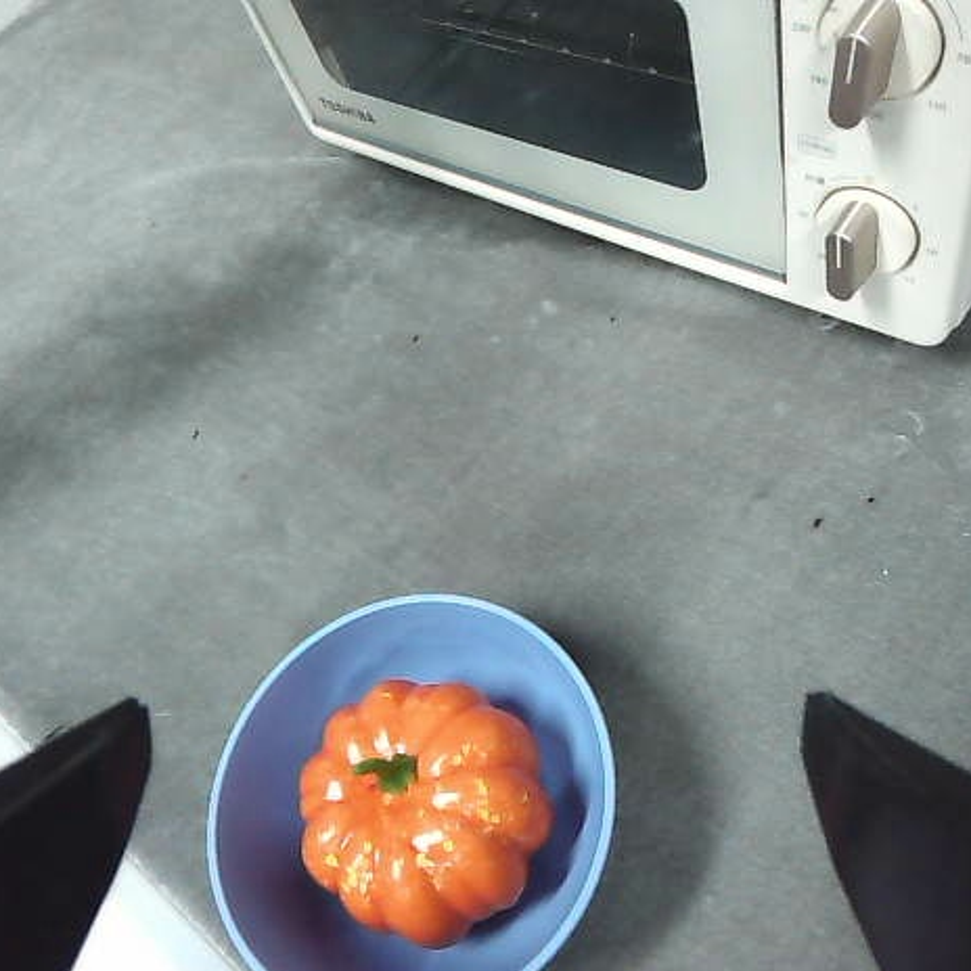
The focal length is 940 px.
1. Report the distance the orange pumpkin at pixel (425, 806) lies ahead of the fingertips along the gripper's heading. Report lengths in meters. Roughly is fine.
Close to 0.13m.
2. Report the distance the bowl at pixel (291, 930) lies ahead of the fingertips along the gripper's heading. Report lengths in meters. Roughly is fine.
Close to 0.13m.
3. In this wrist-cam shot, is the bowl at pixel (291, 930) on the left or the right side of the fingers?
Left, judging by the image.
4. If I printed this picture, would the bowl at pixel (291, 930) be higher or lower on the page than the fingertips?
In the picture, the bowl at pixel (291, 930) appears lower than the fingertips.
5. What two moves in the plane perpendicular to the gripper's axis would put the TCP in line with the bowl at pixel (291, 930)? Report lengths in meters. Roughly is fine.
To center the bowl at pixel (291, 930) on the tool axis, the gripper moves 0.06m left and 0.17m down.
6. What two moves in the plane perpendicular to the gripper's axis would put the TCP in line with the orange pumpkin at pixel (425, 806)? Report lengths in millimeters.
It's 15mm left and 122mm down in the gripper's frame.
